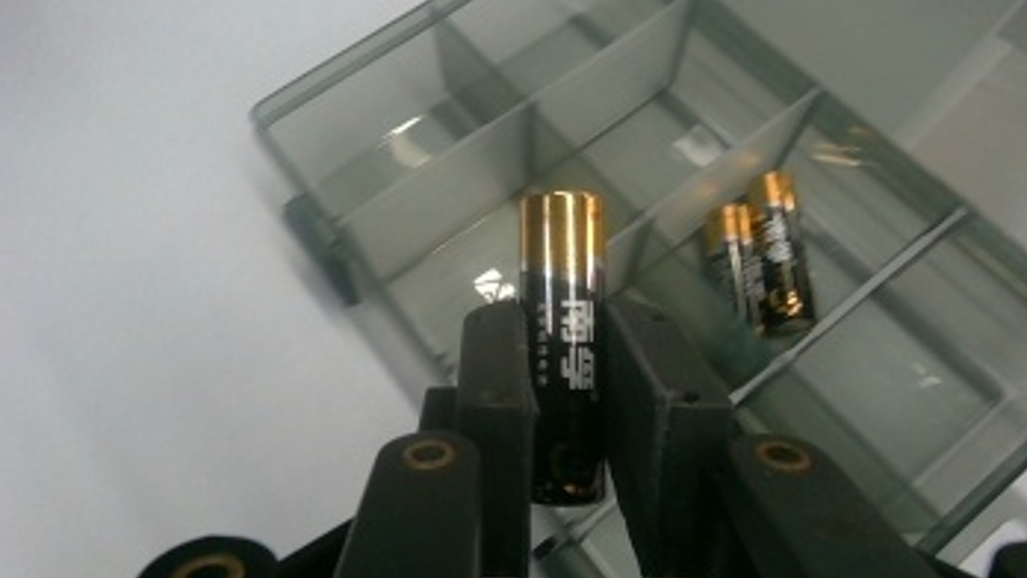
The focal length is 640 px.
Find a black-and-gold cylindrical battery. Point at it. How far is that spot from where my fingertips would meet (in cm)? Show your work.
Where the fingertips would meet: pixel (554, 364), depth: about 11.2 cm
Black-and-gold cylindrical battery: pixel (783, 305), depth: about 17.9 cm
Ahead = object depth - fingertip depth = 17.9 - 11.2 = 6.7 cm
Right of the fingertips: about 6.9 cm
Down from the fingertips: about -1.3 cm
Distance = sqrt(ahead^2 + right^2 + down^2) = sqrt(6.7^2 + 6.9^2 + (-1.3)^2) = 9.7 cm
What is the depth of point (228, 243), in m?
0.215
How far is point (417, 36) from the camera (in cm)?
19.6
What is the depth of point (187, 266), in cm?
21.2
